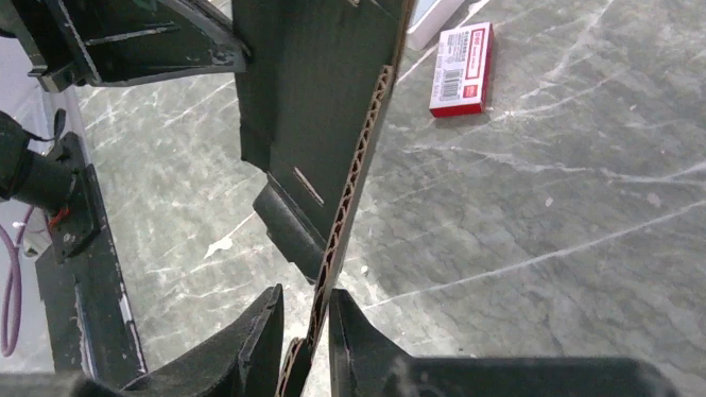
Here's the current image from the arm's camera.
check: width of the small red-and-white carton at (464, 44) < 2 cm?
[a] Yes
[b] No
b
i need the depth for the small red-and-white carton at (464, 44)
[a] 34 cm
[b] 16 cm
a
